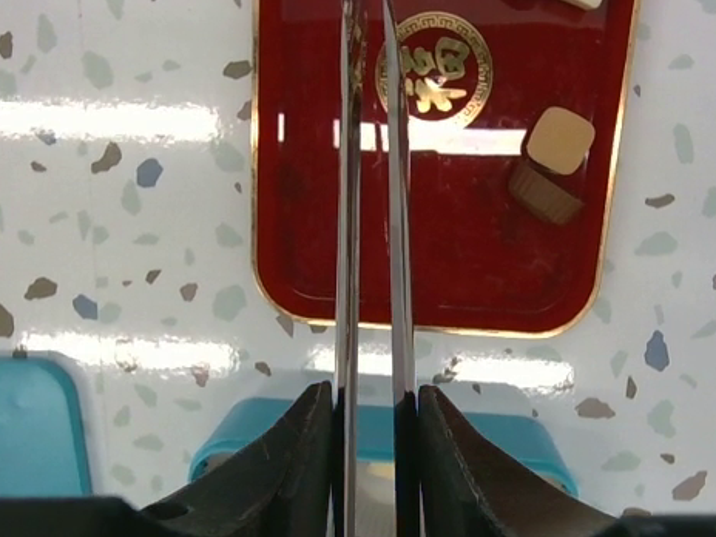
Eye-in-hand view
If the light brown square were stacked directly on top of the gold emblem, which way would the light brown square have to shift sideways in the image: left or right?

Left

After exchanging the two side halves of this picture, would the right half contain the light brown square?

No

